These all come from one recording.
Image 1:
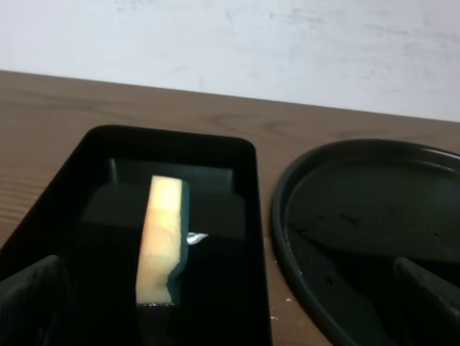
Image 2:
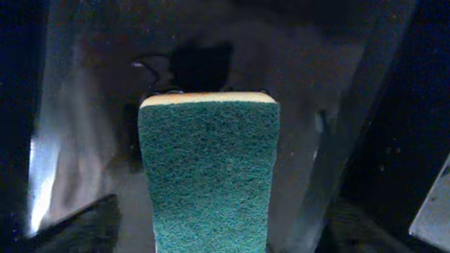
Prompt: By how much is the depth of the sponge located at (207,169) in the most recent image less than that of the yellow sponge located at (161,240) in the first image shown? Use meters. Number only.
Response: 0.167

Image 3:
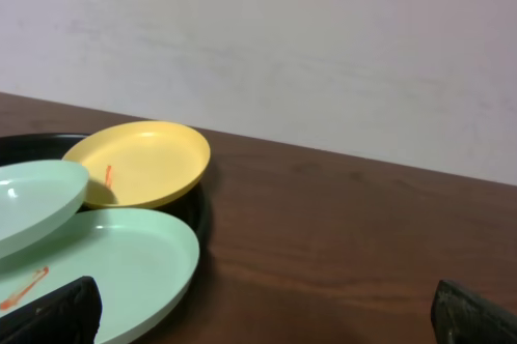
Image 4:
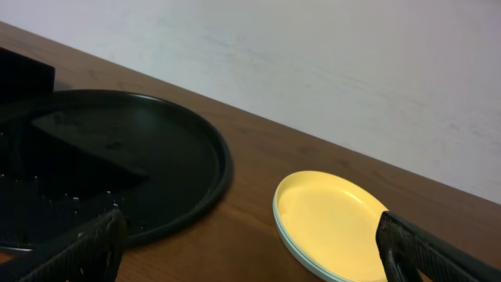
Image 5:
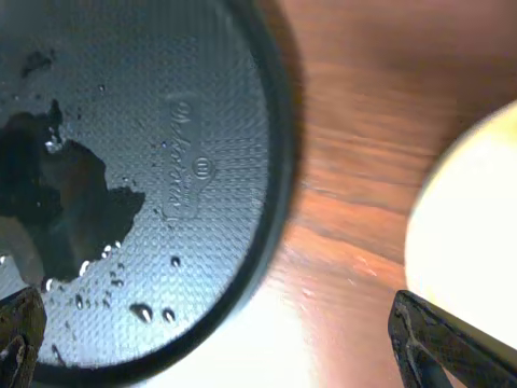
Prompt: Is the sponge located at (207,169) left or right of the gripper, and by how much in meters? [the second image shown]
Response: 0.006 left

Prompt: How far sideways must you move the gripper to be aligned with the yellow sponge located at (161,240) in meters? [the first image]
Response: 0.046 left

